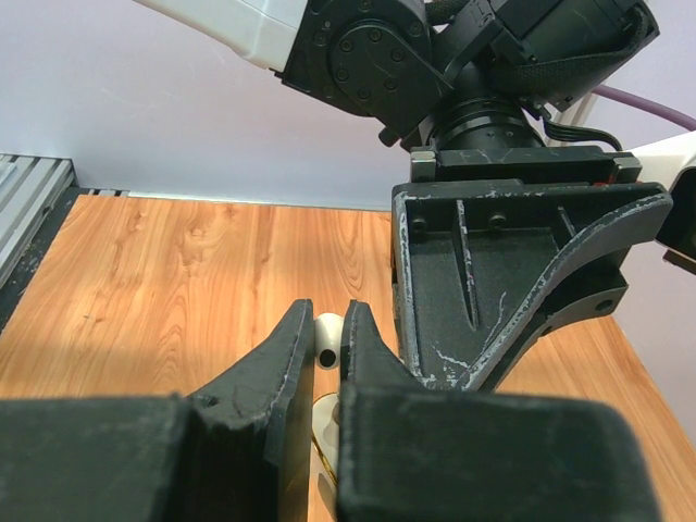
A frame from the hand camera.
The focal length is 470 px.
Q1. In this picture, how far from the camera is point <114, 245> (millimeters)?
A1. 573

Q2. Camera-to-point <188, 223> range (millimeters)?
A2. 621

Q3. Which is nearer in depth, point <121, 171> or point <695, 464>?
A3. point <695, 464>

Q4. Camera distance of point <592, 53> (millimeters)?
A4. 209

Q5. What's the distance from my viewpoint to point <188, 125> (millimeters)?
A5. 665

